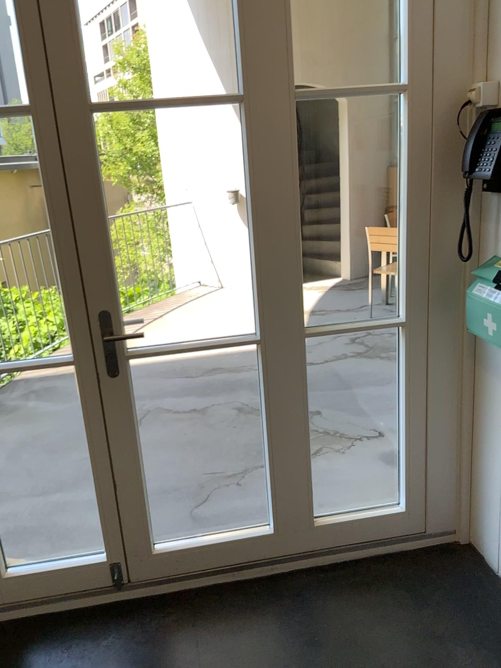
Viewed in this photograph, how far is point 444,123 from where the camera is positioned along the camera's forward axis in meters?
1.92

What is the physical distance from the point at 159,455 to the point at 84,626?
44.9 inches

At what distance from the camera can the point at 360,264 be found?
3591 millimetres

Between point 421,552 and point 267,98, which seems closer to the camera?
point 267,98

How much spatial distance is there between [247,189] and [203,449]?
1.72 m

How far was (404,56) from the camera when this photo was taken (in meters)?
1.89

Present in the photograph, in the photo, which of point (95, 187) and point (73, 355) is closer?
point (95, 187)

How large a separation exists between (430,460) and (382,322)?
40.9 inches

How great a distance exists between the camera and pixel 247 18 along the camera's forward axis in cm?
176

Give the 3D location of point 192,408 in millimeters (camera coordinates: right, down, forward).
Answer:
(-368, 468, 3739)

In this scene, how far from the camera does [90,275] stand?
6.23 feet

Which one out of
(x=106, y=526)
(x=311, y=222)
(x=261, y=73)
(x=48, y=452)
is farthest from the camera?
(x=311, y=222)

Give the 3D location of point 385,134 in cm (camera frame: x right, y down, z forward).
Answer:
(66, -97, 287)

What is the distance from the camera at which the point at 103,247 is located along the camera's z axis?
1.91 metres

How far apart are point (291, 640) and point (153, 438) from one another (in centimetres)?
162

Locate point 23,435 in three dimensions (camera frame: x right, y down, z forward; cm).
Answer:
(-119, 53, 310)

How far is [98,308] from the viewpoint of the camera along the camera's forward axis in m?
1.94

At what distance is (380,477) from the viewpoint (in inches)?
111

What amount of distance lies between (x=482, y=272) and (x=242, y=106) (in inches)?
39.0

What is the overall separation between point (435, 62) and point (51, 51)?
3.83 ft

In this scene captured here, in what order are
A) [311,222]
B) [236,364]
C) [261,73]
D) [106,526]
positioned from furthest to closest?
[236,364]
[311,222]
[106,526]
[261,73]

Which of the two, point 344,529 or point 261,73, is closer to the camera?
point 261,73

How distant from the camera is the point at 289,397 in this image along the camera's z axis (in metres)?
2.12
